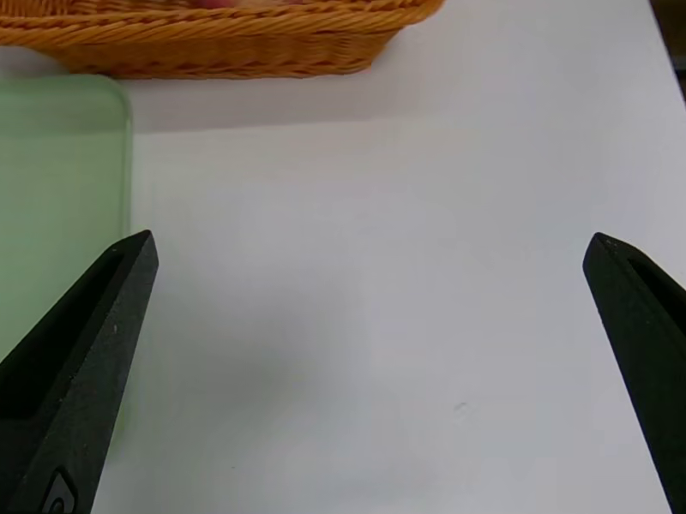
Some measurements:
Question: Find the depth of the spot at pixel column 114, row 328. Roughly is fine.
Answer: 0.10m

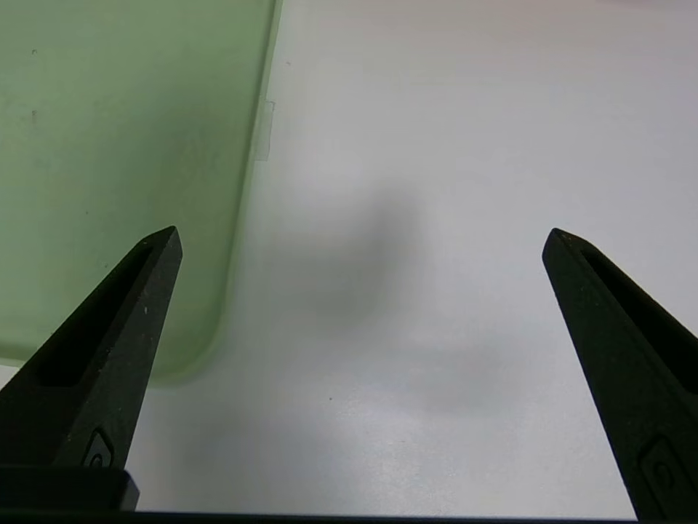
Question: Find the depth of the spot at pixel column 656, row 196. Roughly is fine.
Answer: 0.25m

